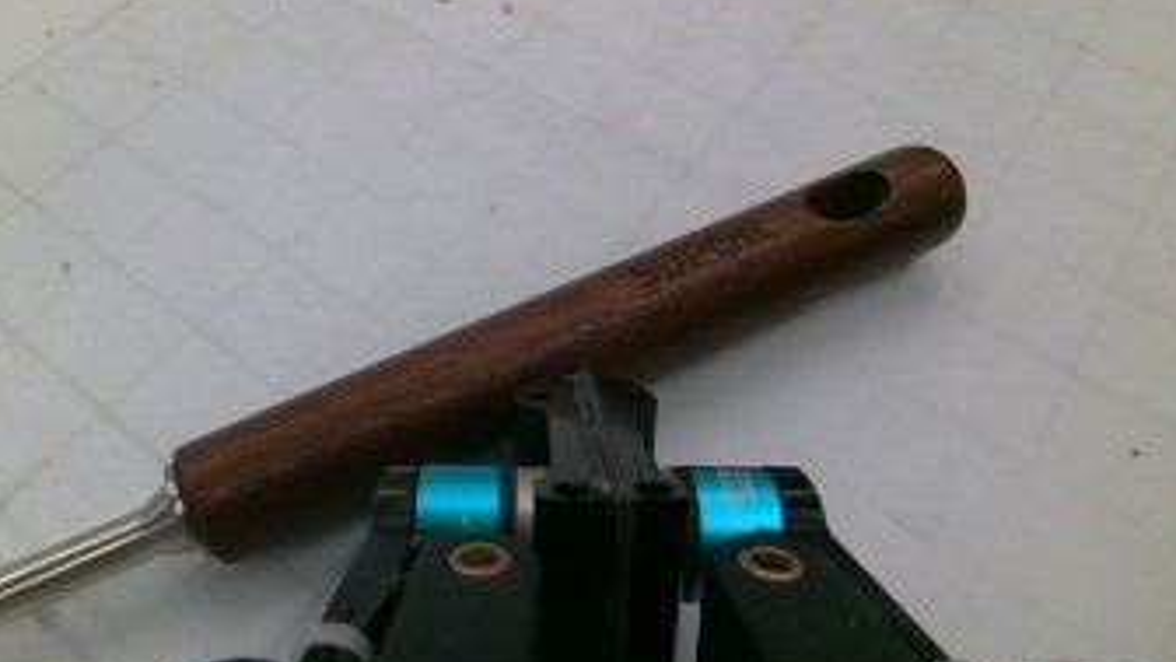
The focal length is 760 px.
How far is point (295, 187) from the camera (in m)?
0.141
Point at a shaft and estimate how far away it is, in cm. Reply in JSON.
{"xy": [141, 534], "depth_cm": 10.7}
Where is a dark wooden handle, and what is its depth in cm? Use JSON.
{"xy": [288, 464], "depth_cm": 10.4}
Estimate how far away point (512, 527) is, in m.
0.079
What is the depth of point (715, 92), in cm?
15.2
